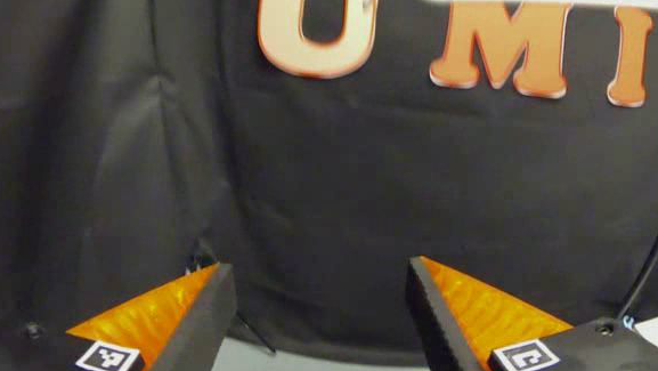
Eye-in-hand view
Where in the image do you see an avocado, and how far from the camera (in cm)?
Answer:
avocado not found
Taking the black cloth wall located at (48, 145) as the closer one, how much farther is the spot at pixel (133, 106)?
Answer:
about 20.2 cm
